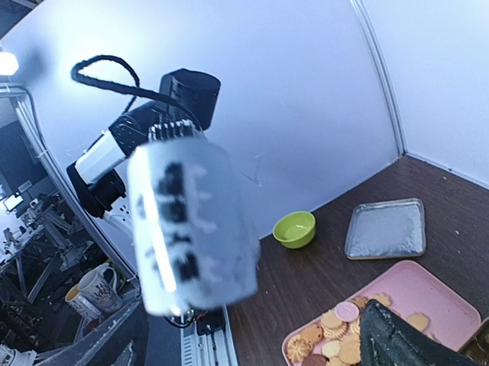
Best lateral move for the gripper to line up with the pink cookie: right.
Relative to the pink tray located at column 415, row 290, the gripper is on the left.
